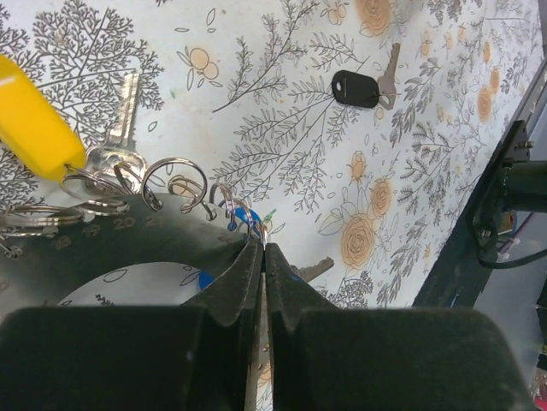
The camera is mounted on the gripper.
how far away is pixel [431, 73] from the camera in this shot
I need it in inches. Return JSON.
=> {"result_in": 11.6}
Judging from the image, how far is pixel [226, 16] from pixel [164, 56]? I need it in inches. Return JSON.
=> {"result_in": 1.6}
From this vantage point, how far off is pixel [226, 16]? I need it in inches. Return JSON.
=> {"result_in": 6.5}
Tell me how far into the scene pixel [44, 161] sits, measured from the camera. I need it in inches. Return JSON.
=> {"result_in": 4.7}
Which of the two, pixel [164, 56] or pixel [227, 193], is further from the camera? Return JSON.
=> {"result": "pixel [227, 193]"}
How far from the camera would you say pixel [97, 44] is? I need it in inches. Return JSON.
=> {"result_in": 5.2}
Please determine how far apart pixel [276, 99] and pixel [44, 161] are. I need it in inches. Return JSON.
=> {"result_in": 4.7}
